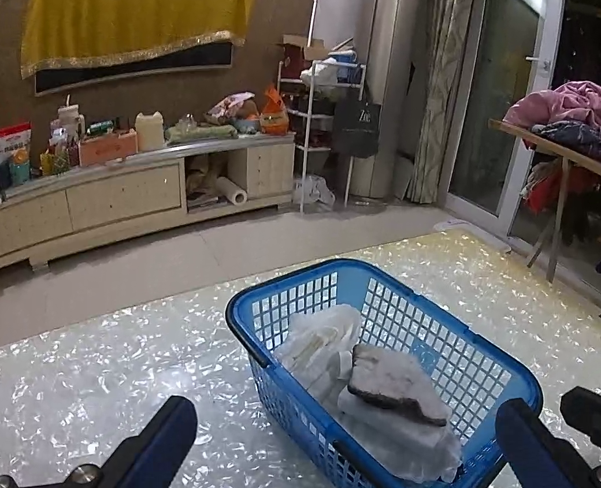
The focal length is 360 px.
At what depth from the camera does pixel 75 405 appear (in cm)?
33.7

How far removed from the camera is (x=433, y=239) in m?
0.766

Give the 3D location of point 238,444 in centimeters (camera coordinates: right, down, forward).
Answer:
(-7.0, 20.4, 32.1)

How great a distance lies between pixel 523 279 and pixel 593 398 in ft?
2.166

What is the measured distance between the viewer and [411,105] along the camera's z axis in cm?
205.9

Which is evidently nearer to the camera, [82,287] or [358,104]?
[82,287]

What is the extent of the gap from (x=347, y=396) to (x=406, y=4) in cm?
207.7

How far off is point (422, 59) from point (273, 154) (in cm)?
111.8

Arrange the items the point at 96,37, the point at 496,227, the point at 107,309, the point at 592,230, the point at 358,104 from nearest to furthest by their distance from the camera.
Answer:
the point at 592,230 < the point at 107,309 < the point at 96,37 < the point at 358,104 < the point at 496,227

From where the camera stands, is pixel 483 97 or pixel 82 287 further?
pixel 483 97

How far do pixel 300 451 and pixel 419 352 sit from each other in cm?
16.4

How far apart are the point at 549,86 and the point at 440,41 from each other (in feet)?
2.198

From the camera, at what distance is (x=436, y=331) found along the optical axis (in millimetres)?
325

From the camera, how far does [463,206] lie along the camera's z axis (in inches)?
82.54

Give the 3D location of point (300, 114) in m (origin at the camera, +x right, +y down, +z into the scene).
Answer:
(-0.011, -0.664, 1.722)

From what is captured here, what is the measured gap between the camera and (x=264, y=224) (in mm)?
1775

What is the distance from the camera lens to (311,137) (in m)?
1.810

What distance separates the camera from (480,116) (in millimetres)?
1948

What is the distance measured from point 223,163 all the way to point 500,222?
1647 millimetres

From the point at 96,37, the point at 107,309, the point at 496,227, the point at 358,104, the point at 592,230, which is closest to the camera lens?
the point at 592,230

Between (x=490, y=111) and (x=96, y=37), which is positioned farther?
(x=490, y=111)

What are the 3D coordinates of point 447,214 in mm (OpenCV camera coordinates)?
(929, -207, 2123)

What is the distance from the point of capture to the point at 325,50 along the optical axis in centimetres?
176.1
